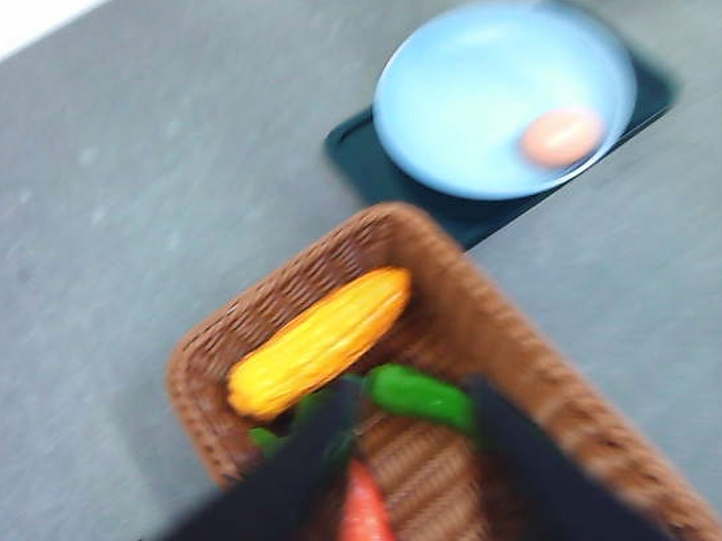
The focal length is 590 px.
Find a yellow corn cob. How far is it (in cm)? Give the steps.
Location: (329, 335)
Edges: (234, 407), (409, 276)
Size in the image = √((409 - 234)² + (407 - 276)²) = 219 px
Real size ≈ 14.0 cm
Depth = focal length · real size / size in the image = 590 · 14.0 / 219 = 37.7 cm
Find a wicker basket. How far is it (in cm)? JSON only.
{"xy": [454, 510], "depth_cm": 36.4}
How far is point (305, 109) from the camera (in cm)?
54.8
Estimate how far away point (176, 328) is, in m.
0.459
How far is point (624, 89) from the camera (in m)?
0.479
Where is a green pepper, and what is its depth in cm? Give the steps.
Location: (399, 391)
Edges: (418, 417), (431, 377)
Size in the image = √((431 - 418)² + (417 - 377)²) = 42 px
Real size ≈ 2.5 cm
Depth = focal length · real size / size in the image = 590 · 2.5 / 42 = 35.1 cm
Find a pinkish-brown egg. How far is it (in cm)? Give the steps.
Location: (562, 135)
Edges: (525, 155), (599, 118)
Size in the image = √((599 - 525)² + (155 - 118)²) = 83 px
Real size ≈ 6.4 cm
Depth = focal length · real size / size in the image = 590 · 6.4 / 83 = 45.5 cm
